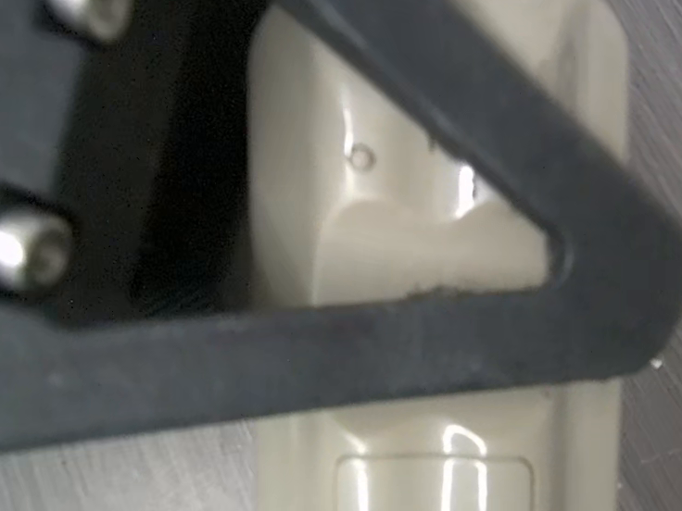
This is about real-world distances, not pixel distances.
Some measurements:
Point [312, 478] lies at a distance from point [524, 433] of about one inch.
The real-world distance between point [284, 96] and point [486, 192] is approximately one inch.
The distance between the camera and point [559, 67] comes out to three inches.
